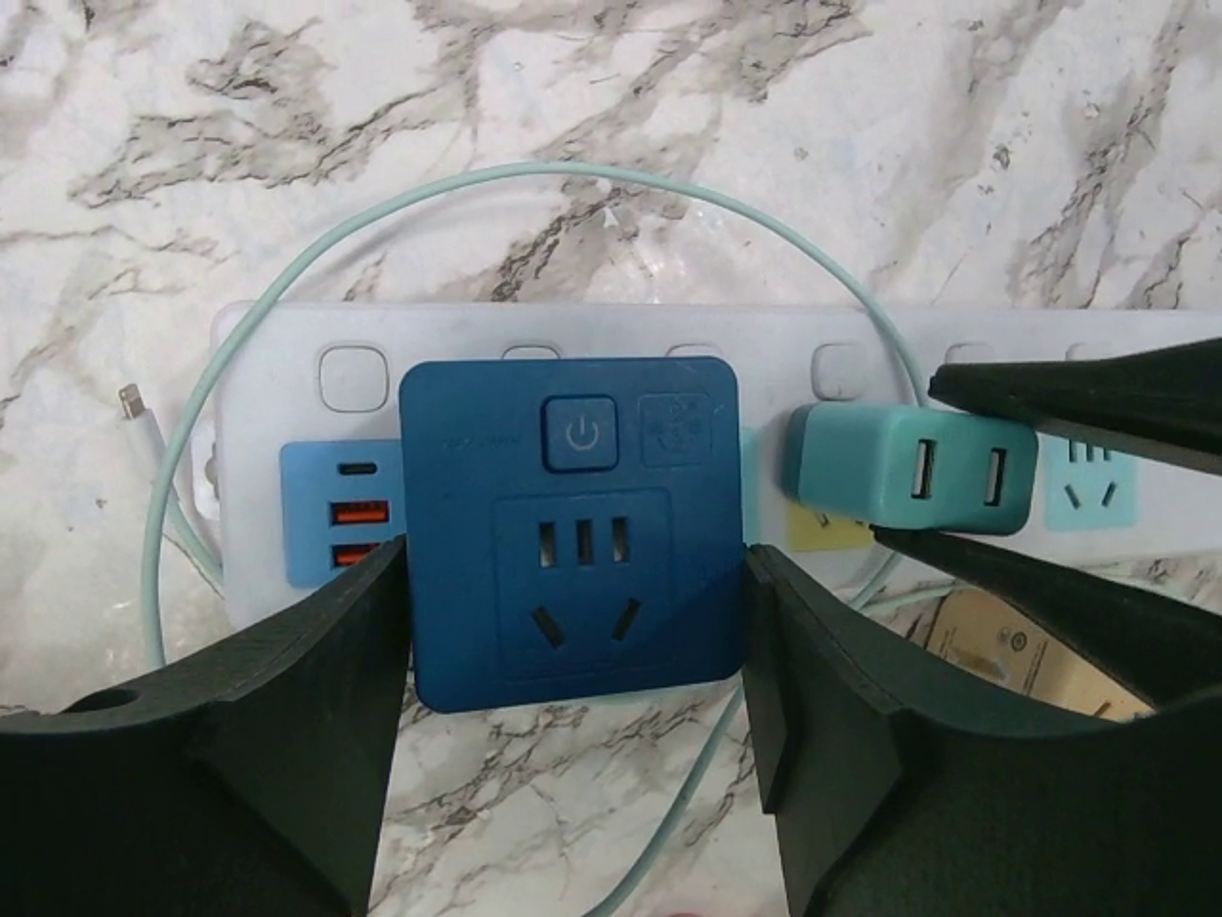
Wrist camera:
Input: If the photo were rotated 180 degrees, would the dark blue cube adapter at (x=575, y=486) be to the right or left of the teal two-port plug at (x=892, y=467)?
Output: Right
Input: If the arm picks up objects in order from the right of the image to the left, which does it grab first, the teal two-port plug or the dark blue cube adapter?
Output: The teal two-port plug
